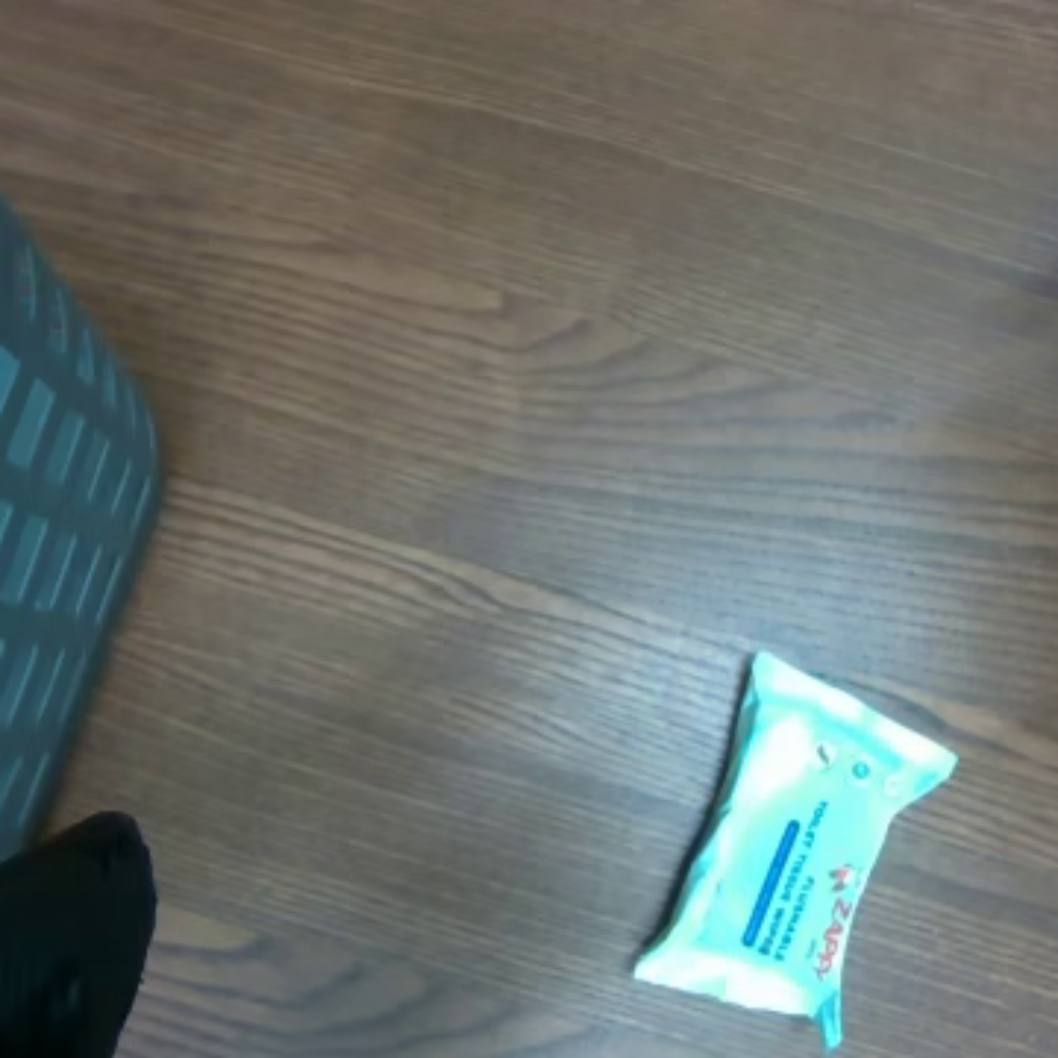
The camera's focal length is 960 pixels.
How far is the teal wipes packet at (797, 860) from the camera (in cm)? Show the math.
Physical span ~ 12.3 cm
Endpoints: (742, 1003), (859, 701)
Apparent span = sqrt((859 - 742)**2 + (1003 - 701)**2) = 324 px
Distance from the camera = focal length * physical span / apparent span = 960 * 12.3 / 324 = 36.4 cm
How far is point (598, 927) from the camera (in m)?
0.38
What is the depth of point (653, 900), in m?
0.38
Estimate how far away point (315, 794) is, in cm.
37.9
